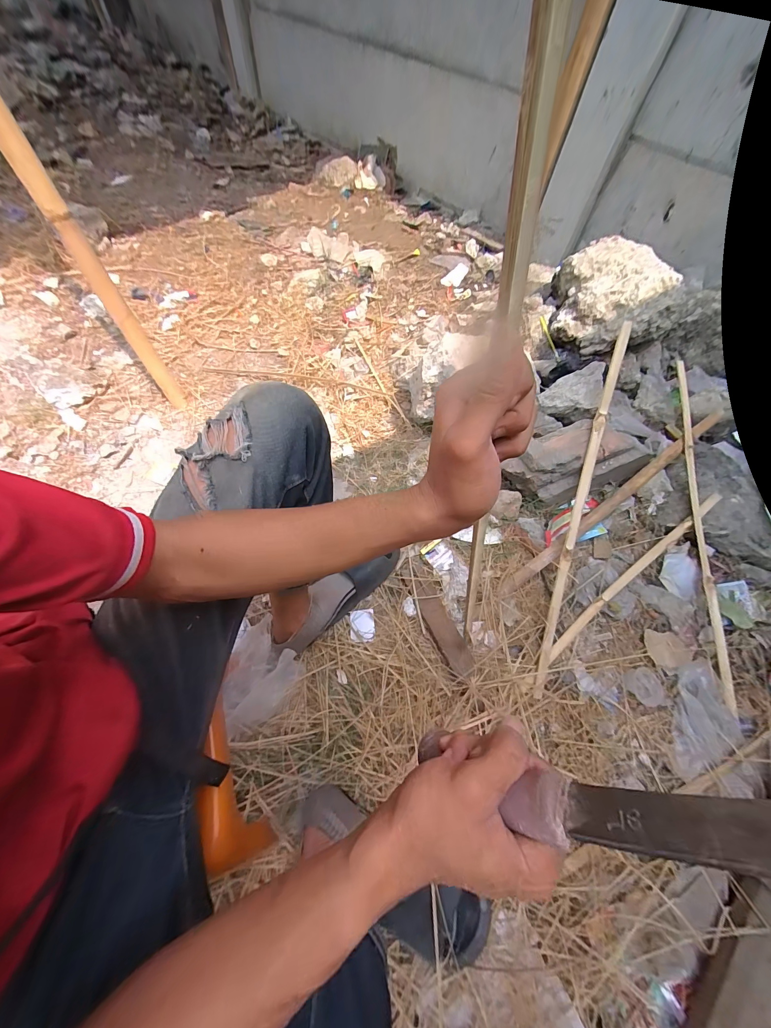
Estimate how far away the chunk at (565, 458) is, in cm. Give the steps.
Edges: (505, 481), (636, 439)
True size ≈ 34.8 cm
Size in pixels = √((636 − 505)² + (481 − 439)²) = 138 px
Focal length ≈ 330 px
Distance from the camera = focal length × true size ÷ size in pixels = 330 × 34.8 ÷ 138 = 83.2 cm
